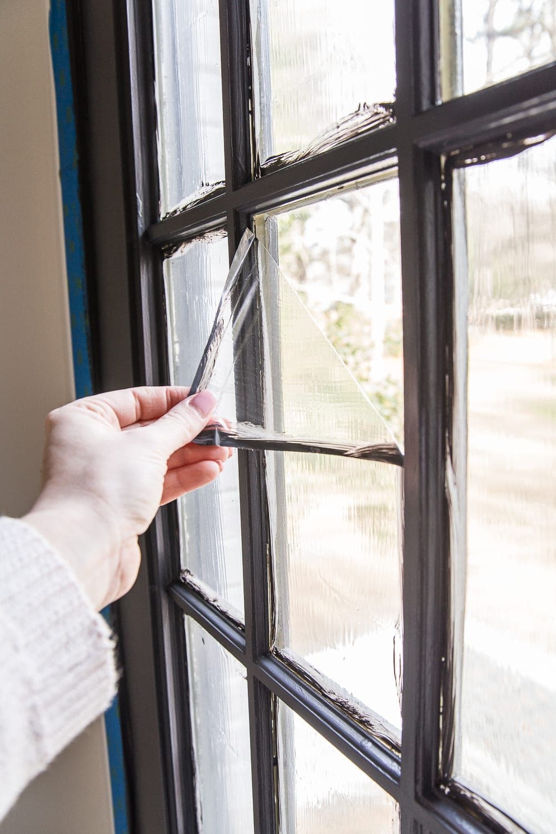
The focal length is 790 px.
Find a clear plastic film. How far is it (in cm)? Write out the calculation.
Position in the image: (281, 380)
Edge pixels: (224, 287), (347, 457)
Apparent size = √((347 − 224)² + (457 − 287)²) = 210 px
Actual size ≈ 13.0 cm
Depth = focal length × actual size / apparent size = 790 × 13.0 / 210 = 48.9 cm
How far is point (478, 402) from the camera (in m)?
0.382
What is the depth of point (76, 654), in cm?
39.9
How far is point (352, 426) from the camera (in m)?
0.435
